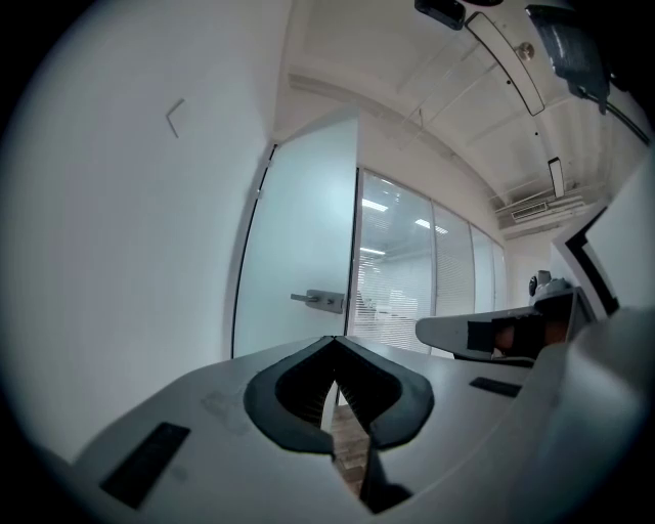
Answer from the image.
### What's the front-to-back distance from the spot at pixel 220,144 to the spot at pixel 223,356, relative to the camera in centimetres?
39.2 centimetres.

### What's the front-to-back distance from the spot at pixel 303,156 to the spot at pixel 459,276, relative to the camera in centimetres?
90.7 centimetres.

### What's the front-to-back distance from the spot at pixel 289,160 to the spot at pixel 391,238, relative to the camera in centimetres?
48.6 centimetres.

### How much is the distance from the spot at pixel 459,276 to the spot at pixel 303,156 in centimetres?
239.6 centimetres.

### What's the distance from my viewpoint to the spot at pixel 442,211 in centimetres?
187.6 centimetres.

### What's the 3D distance the spot at pixel 223,356 to the spot at pixel 220,144 in centimetres?
131.0 centimetres.

